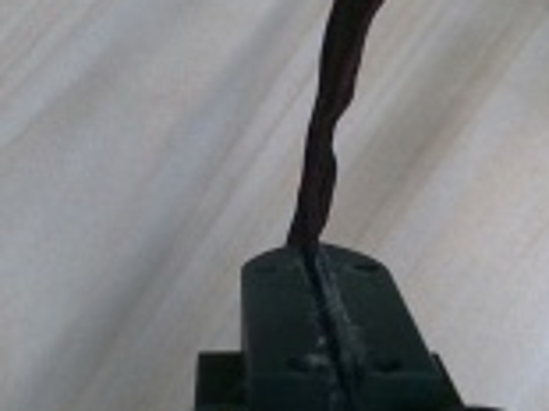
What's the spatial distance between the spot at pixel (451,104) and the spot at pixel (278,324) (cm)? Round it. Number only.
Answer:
8
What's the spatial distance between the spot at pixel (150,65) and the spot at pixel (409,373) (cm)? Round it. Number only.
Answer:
10
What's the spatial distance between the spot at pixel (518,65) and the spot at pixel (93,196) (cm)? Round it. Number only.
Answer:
9
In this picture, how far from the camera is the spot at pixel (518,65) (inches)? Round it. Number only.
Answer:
6
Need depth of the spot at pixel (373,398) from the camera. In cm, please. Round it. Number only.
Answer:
8
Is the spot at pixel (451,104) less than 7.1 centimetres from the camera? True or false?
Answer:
False
